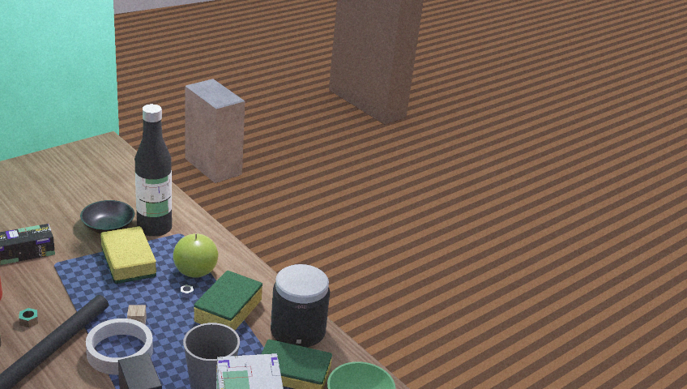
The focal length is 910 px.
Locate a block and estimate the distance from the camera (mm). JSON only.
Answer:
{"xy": [137, 313], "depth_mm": 1352}

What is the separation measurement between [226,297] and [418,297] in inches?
53.78

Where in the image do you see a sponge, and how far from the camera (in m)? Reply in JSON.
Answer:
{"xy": [228, 301], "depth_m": 1.379}

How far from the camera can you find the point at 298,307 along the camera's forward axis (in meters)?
1.312

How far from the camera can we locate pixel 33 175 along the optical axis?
169.0cm

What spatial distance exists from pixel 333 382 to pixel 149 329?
0.281m

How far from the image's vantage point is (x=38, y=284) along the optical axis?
1428mm

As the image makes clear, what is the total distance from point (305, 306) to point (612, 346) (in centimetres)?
152.8

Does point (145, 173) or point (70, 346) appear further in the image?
point (145, 173)

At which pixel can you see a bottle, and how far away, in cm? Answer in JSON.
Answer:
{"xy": [153, 177], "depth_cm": 150.0}

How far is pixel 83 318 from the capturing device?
4.382 feet

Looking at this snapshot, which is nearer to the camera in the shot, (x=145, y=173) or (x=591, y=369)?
(x=145, y=173)

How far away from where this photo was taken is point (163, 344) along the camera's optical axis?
4.388 ft

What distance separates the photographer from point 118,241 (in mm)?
1484

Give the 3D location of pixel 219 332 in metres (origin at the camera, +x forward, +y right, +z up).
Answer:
(1.248, -0.171, -0.190)

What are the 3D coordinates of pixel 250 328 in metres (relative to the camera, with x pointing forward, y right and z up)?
(1.387, -0.141, -0.204)

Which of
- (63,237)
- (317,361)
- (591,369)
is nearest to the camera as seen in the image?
(317,361)

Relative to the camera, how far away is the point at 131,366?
1.211m

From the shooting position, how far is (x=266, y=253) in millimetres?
2796

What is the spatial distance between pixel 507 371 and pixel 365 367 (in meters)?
1.237

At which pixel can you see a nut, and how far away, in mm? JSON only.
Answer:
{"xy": [28, 318], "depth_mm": 1341}
